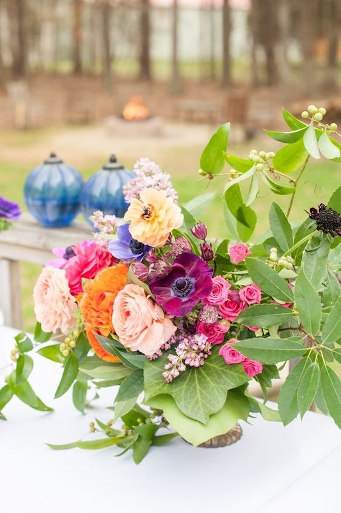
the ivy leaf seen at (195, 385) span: 0.12 metres
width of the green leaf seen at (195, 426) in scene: 0.11 metres
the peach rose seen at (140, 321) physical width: 0.08 metres
